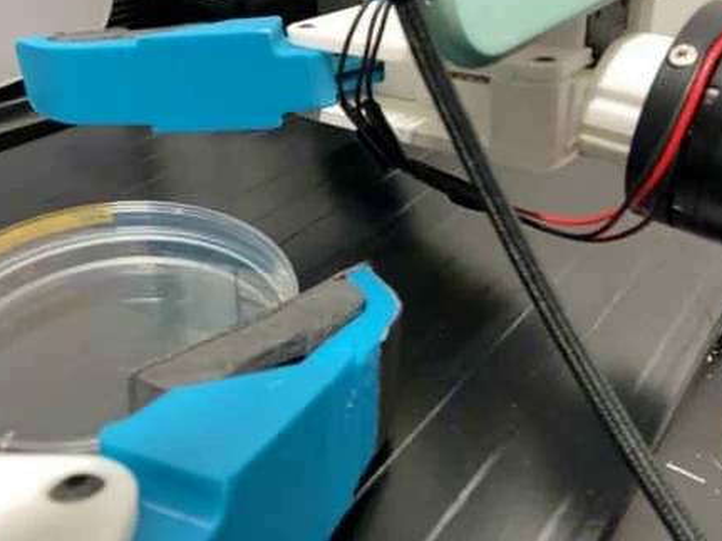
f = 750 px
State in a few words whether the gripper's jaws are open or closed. Open, jaws apart
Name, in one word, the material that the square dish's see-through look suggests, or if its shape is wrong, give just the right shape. Round
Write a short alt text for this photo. Robot gripper beside a clear round dish
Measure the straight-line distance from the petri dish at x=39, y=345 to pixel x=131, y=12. approximately 24 cm
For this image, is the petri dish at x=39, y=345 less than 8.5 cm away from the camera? no
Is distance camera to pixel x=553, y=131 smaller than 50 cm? yes
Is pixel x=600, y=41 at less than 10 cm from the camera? no
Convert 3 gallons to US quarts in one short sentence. Three US gallons equal 12 US quarts.
